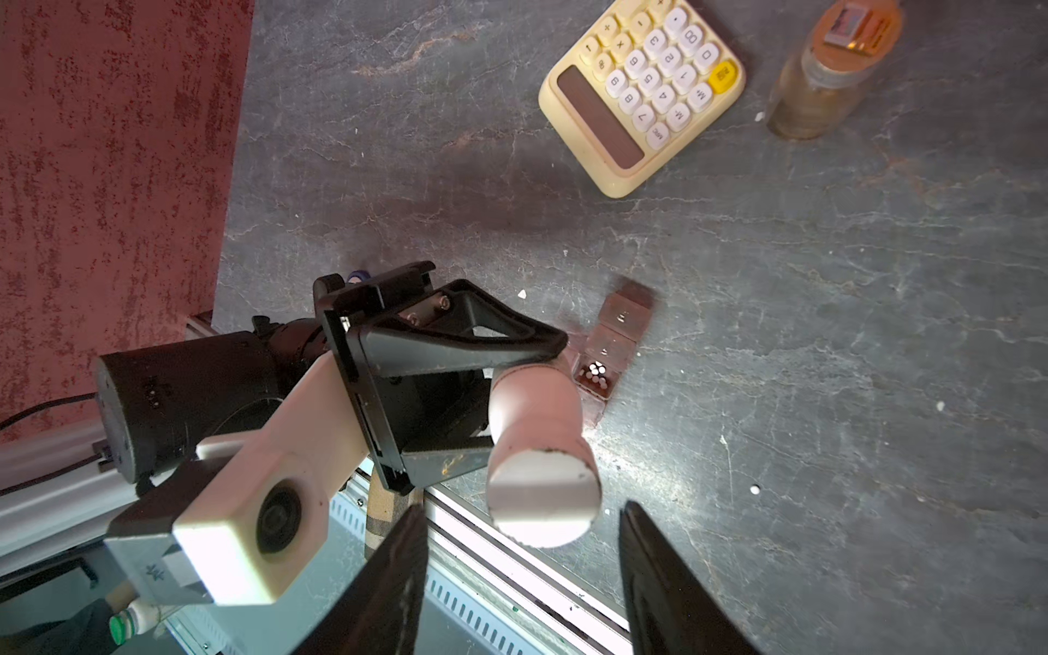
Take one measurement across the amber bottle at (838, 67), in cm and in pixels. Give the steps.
Real size ≈ 3.9 cm
Edge pixels: (803, 45), (864, 84)
Apparent size = √((864 - 803)² + (84 - 45)²) = 72 px
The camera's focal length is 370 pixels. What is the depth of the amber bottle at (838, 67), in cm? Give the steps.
Distance = focal length × real size / apparent size = 370 × 3.9 / 72 = 20.0 cm
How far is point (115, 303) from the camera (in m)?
0.54
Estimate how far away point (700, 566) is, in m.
0.33
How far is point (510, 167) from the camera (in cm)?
37.7
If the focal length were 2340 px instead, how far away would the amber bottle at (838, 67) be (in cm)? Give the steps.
Distance = focal length × real size / apparent size = 2340 × 3.9 / 72 = 126.8 cm
